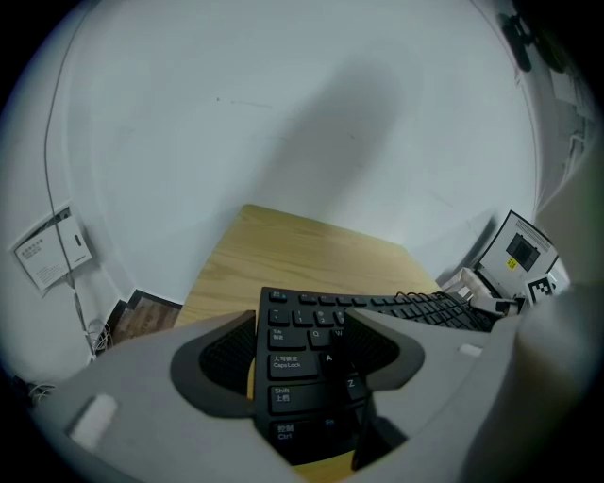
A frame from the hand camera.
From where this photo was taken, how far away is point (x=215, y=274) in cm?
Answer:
About 15.5 centimetres.
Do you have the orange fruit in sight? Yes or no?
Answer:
No.
